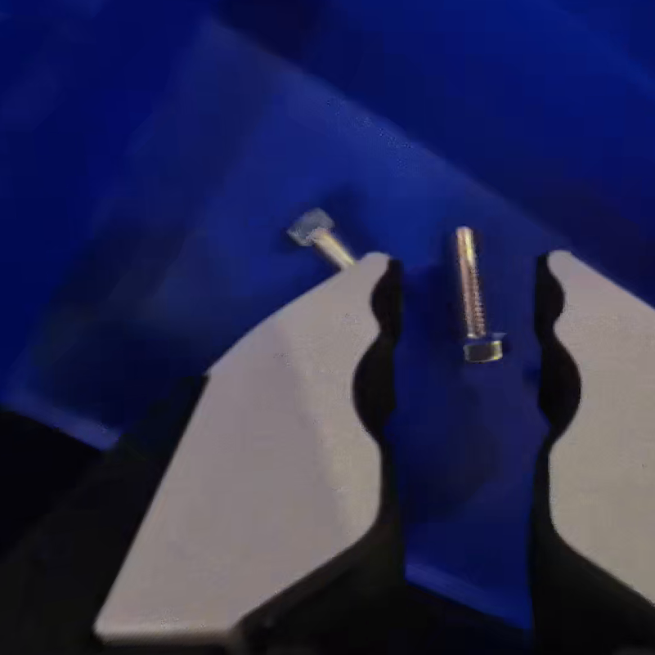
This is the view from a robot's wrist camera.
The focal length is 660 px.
Which object lies further away from the lens, the surface at (368, 338) or the surface at (153, 89)? the surface at (153, 89)
I want the depth gap: how far behind the surface at (277, 321) is the surface at (485, 342)? Answer in centimeters. Round it. ~7 centimetres
Distance between the surface at (405, 144) and the surface at (277, 321) please
Answer in centimeters. Round it. ~9 centimetres
Estimate the real-world distance between the surface at (368, 338) and the surface at (485, 342). Answer in centimeters. Round it. ~8 centimetres
depth from camera for the surface at (405, 144)
Answer in centimeters. Round it. ~18 centimetres
Please report the distance between the lens and the surface at (239, 40). Answer in centimeters. Round it. ~18 centimetres
